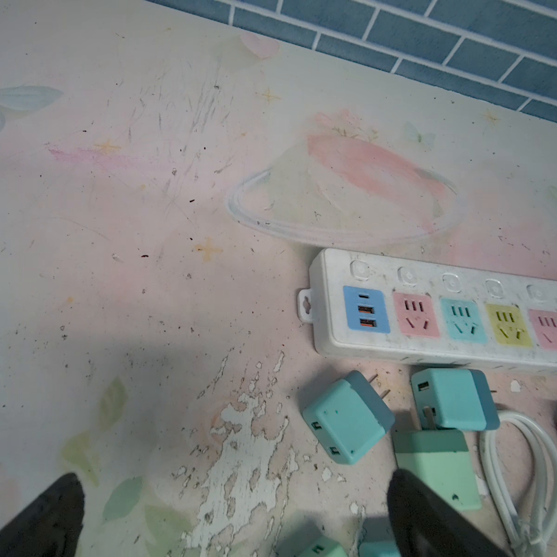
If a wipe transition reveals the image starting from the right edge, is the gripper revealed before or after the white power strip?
after
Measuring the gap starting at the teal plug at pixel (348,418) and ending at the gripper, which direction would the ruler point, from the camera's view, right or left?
left
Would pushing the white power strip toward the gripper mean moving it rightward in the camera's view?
no
